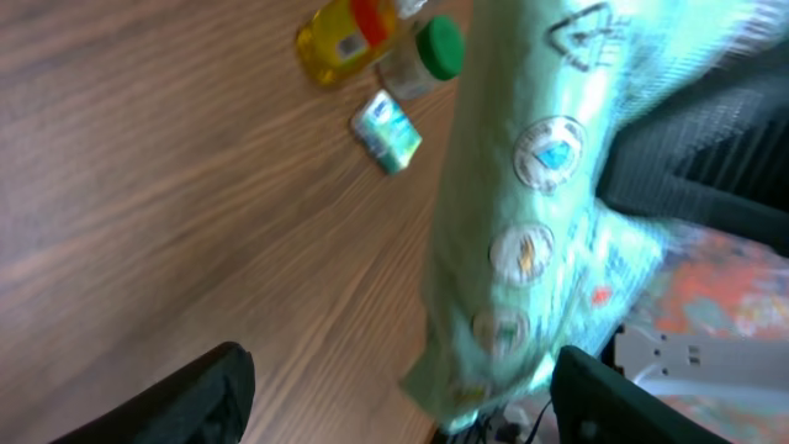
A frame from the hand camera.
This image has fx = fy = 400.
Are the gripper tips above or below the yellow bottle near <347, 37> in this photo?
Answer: The gripper tips appear below the yellow bottle near <347, 37> in the photo.
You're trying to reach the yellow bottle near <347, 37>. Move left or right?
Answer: From what I can see, left.
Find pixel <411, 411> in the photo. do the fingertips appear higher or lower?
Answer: The fingertips are higher in the photo.
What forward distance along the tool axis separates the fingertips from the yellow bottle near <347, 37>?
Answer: About 12.2 inches.
